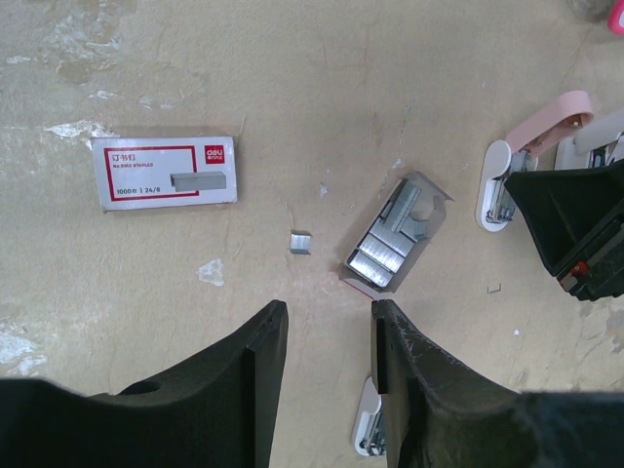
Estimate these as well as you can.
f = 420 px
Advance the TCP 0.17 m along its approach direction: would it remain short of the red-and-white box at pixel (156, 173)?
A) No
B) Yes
A

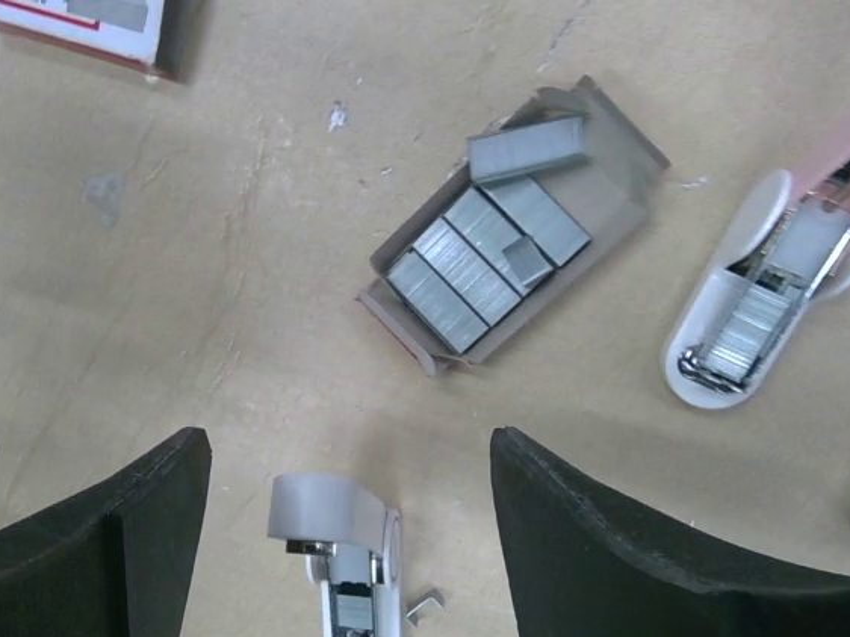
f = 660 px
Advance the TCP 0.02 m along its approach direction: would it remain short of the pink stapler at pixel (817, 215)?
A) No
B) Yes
B

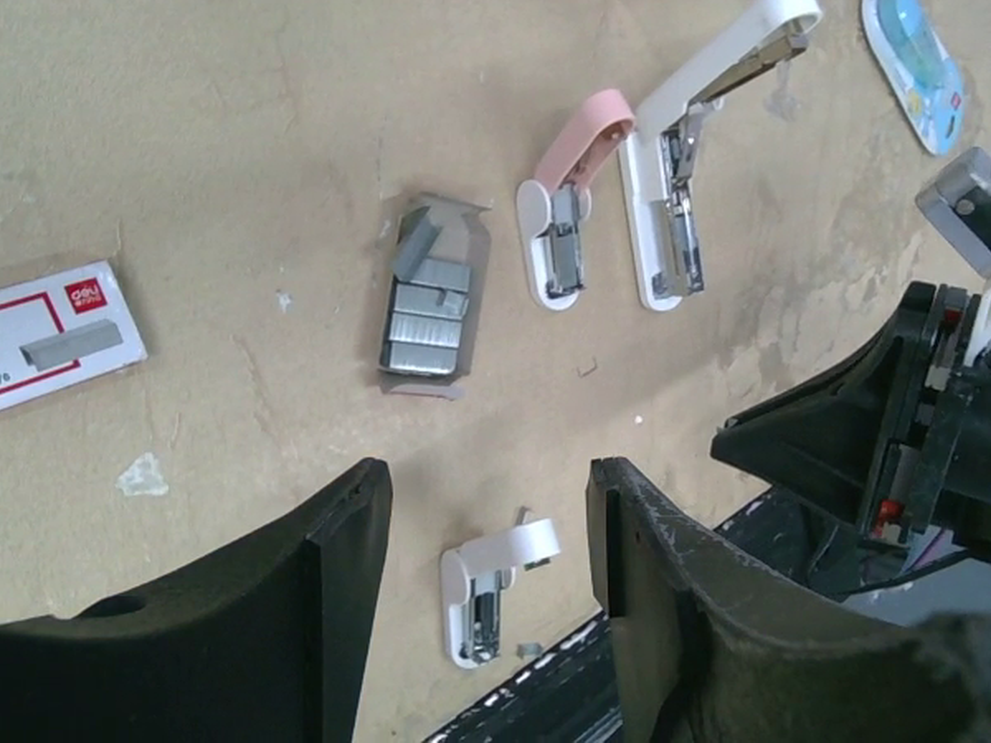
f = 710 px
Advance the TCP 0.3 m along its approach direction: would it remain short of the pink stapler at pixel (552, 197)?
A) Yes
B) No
B

